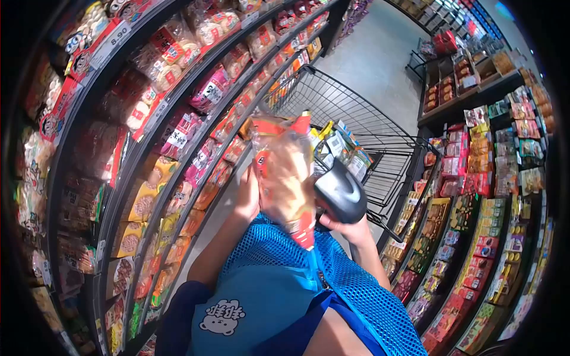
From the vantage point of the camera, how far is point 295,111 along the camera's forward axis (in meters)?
1.071

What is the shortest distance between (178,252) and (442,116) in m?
2.576

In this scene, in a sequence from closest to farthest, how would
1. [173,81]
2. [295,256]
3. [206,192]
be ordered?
[295,256] < [173,81] < [206,192]

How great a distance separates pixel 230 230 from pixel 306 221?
0.548ft

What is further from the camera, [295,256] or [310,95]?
[310,95]

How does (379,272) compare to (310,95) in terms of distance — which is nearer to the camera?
(379,272)

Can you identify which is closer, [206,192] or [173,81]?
[173,81]

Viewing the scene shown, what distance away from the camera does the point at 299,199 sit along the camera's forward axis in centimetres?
28.0

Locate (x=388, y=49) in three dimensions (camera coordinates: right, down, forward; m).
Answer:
(1.385, -1.653, 1.649)

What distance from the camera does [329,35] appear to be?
1.291m

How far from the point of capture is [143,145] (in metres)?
0.371

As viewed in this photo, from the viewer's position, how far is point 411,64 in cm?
158.4

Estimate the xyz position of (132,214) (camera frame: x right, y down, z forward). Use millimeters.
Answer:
(-517, 136, 455)

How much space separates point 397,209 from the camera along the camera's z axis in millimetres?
1411

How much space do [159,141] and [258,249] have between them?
44.7cm

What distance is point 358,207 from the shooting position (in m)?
0.240

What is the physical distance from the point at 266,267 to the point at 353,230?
0.153 metres

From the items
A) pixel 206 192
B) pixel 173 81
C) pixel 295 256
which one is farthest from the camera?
pixel 206 192

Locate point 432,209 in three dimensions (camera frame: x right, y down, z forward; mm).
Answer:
(1151, 269, 1024)

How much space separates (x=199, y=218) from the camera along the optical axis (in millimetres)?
1156

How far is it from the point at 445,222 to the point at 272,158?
1320 mm

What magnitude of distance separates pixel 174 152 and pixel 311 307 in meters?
0.615

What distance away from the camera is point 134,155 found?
14.19 inches
